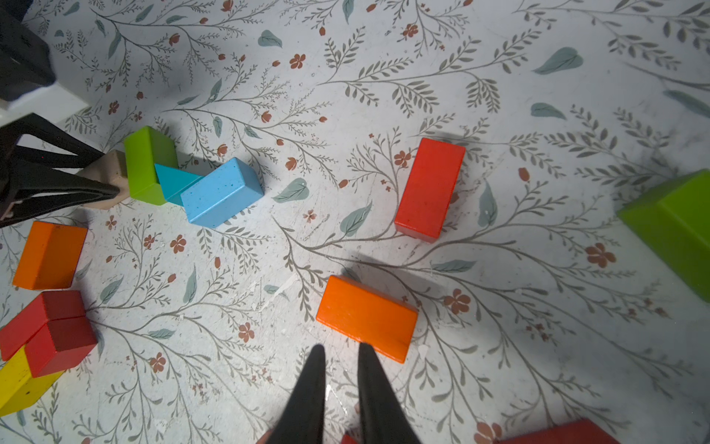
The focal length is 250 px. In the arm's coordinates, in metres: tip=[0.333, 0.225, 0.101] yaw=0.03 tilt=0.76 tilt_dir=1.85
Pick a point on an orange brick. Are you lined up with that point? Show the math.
Orange brick: pixel (365, 319)
Going straight down, the gripper lands at: (368, 333)
Gap right in the image ~ -0.002 m
Gap up in the image ~ 0.008 m
Image right, in the arm's axes = (cos(yaw), sin(yaw)) = (cos(0.03), sin(0.03)) = (1.000, 0.030)
Image up, in the arm's axes = (-sin(yaw), cos(yaw)) = (-0.030, 1.000)
Move = gap right * image right + gap up * image up = -0.002 * (1.000, 0.030) + 0.008 * (-0.030, 1.000) = (-0.002, 0.008) m
Target = tip + move = (0.333, 0.225) + (-0.002, 0.008) = (0.331, 0.233) m
Length of the move = sqrt((-0.002)**2 + 0.008**2) = 0.008 m
Lined up (within 0.02 m)? 0.008 < 0.02, so yes
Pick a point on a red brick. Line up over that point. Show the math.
Red brick: pixel (428, 188)
Going straight down, the gripper lands at: (368, 333)
Gap right in the image ~ 0.042 m
Gap up in the image ~ 0.085 m
Image right, in the arm's axes = (cos(yaw), sin(yaw)) = (cos(0.03), sin(0.03)) = (1.000, 0.030)
Image up, in the arm's axes = (-sin(yaw), cos(yaw)) = (-0.030, 1.000)
Move = gap right * image right + gap up * image up = 0.042 * (1.000, 0.030) + 0.085 * (-0.030, 1.000) = (0.039, 0.086) m
Target = tip + move = (0.333, 0.225) + (0.039, 0.086) = (0.372, 0.311) m
Length of the move = sqrt(0.039**2 + 0.086**2) = 0.094 m
Lined up to begin with (within 0.02 m)? 0.094 >= 0.02, so no
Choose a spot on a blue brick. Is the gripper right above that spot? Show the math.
Blue brick: pixel (221, 192)
Going straight down, the gripper lands at: (368, 333)
Gap right in the image ~ -0.117 m
Gap up in the image ~ 0.094 m
Image right, in the arm's axes = (cos(yaw), sin(yaw)) = (cos(0.03), sin(0.03)) = (1.000, 0.030)
Image up, in the arm's axes = (-sin(yaw), cos(yaw)) = (-0.030, 1.000)
Move = gap right * image right + gap up * image up = -0.117 * (1.000, 0.030) + 0.094 * (-0.030, 1.000) = (-0.120, 0.090) m
Target = tip + move = (0.333, 0.225) + (-0.120, 0.090) = (0.213, 0.315) m
Length of the move = sqrt((-0.120)**2 + 0.090**2) = 0.150 m
Lined up (within 0.02 m)? 0.150 >= 0.02, so no
